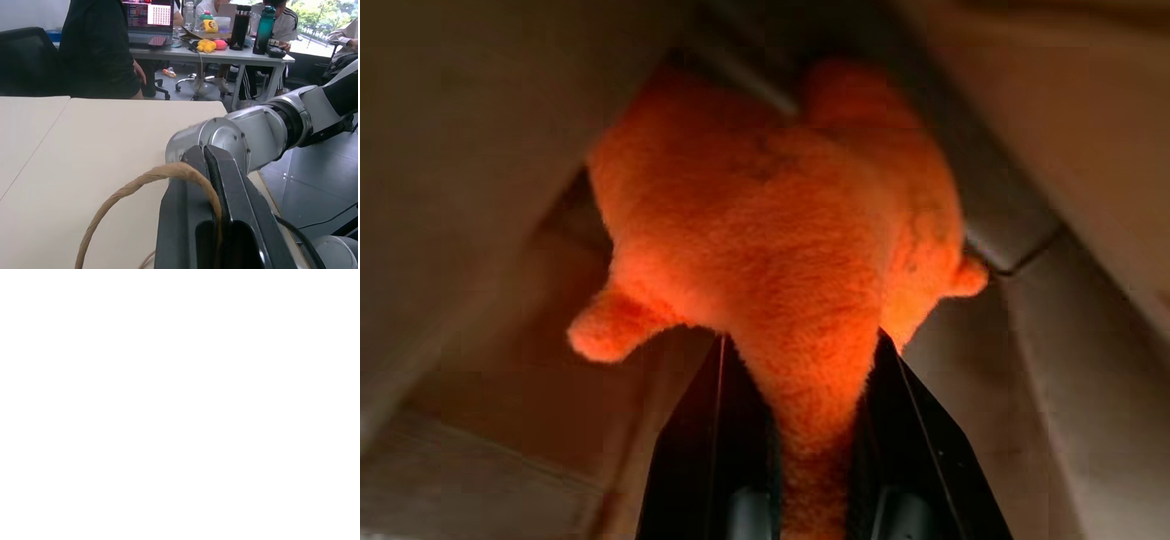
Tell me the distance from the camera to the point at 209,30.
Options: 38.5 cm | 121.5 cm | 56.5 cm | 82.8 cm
121.5 cm
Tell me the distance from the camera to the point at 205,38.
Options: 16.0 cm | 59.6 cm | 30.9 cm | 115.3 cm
115.3 cm
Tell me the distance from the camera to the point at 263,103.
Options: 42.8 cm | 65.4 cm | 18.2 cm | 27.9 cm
27.9 cm
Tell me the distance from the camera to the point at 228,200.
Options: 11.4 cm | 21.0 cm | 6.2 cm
6.2 cm
